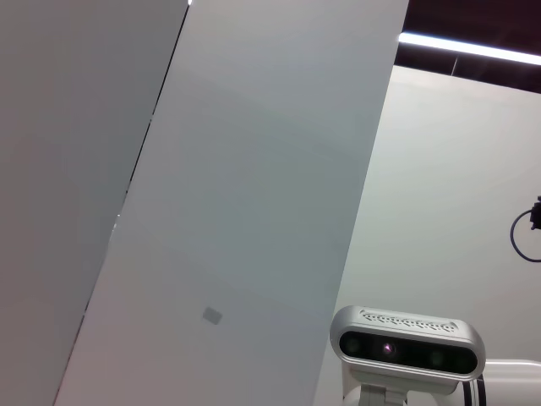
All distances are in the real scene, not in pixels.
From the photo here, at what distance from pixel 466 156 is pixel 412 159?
31.1 centimetres

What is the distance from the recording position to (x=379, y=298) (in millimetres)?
2687

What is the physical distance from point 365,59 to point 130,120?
443mm

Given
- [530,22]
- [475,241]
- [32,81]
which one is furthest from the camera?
[530,22]

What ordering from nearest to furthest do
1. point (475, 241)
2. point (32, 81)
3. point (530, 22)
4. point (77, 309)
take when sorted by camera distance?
point (32, 81) < point (77, 309) < point (475, 241) < point (530, 22)

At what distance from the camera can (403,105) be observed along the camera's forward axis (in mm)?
2972

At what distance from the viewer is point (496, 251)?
2.825 m

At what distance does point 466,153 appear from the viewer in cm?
291.7

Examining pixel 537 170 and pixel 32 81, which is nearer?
pixel 32 81

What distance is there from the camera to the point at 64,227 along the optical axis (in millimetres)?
706

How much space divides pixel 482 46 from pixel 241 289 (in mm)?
3744

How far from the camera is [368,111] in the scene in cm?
94.4

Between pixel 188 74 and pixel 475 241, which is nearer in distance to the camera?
pixel 188 74

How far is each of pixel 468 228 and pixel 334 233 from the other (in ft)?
7.099

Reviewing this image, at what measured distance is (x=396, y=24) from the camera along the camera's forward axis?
3.197 feet

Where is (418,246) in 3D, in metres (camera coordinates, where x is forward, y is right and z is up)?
(2.778, 0.827, -0.220)

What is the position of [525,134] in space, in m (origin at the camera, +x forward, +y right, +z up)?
(2.976, 1.490, 0.406)

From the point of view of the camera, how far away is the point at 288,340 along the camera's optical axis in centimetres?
86.9

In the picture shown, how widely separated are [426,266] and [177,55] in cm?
219.0

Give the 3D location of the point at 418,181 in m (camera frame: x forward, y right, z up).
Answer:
(2.850, 0.844, 0.134)

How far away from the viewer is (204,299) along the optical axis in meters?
0.859

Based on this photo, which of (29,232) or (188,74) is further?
(188,74)

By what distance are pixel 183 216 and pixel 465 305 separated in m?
2.280
